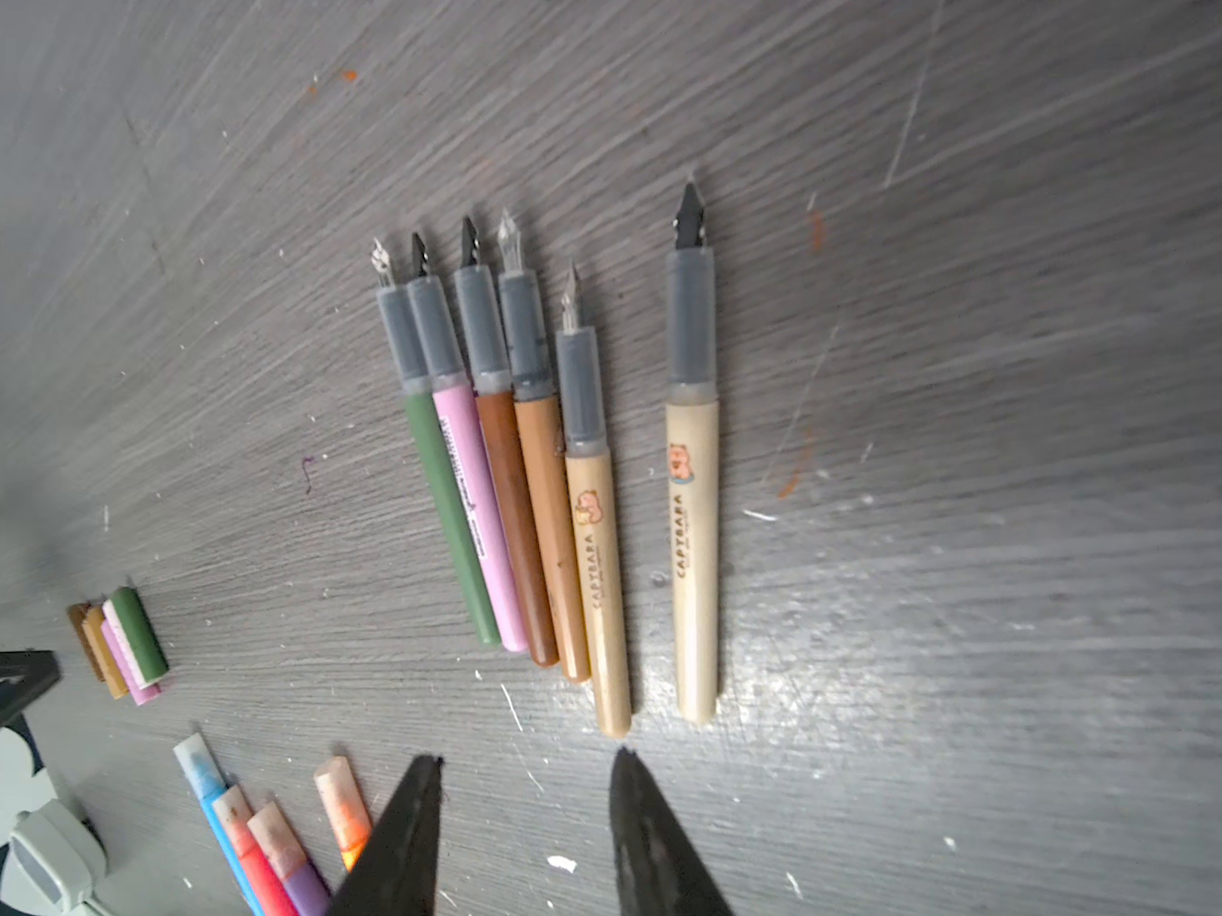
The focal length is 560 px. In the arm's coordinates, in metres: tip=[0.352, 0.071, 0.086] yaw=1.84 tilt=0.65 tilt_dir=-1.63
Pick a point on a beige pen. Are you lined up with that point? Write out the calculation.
Beige pen: at (693, 521)
Where the gripper would land if lowered vertically: (666, 617)
Offset right in the image ≈ 0.005 m
Offset up in the image ≈ 0.027 m
Image right, in the arm's axes = (cos(yaw), sin(yaw)) = (cos(1.84), sin(1.84)) = (-0.266, 0.964)
Image up, in the arm's axes = (-sin(yaw), cos(yaw)) = (-0.964, -0.266)
Move = offset right · image right + offset up · image up = 0.005 · (-0.266, 0.964) + 0.027 · (-0.964, -0.266) = (-0.027, -0.002) m
Target = tip + move = (0.352, 0.071) + (-0.027, -0.002) = (0.325, 0.069) m
Distance to move = √((-0.027)² + (-0.002)²) = 0.027 m
Lined up (within 0.02 m)? 0.027 ≥ 0.02, so no
